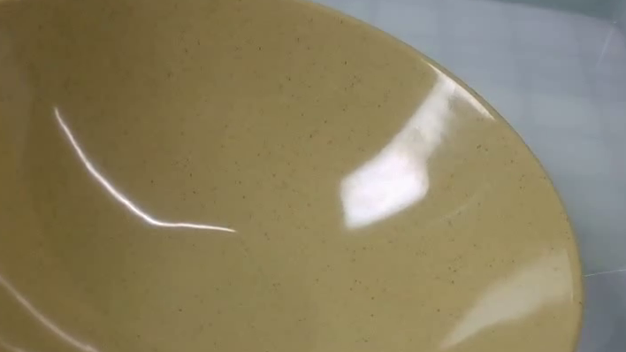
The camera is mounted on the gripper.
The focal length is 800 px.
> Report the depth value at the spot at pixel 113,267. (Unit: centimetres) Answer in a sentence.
Measured from the camera, the spot at pixel 113,267 is 31.4 centimetres away.
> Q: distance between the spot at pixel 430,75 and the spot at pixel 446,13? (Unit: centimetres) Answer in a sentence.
Between the spot at pixel 430,75 and the spot at pixel 446,13, the distance is 24.1 centimetres.
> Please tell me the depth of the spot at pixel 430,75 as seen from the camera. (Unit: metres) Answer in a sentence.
Along the camera's viewing axis, the spot at pixel 430,75 is 0.331 metres out.
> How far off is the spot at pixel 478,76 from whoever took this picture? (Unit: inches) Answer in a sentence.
The distance between the lens and the spot at pixel 478,76 is 20.2 inches.
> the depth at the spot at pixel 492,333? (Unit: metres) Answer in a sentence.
The camera is separated from the spot at pixel 492,333 by 0.267 metres.
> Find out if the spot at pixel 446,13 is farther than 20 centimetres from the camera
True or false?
true
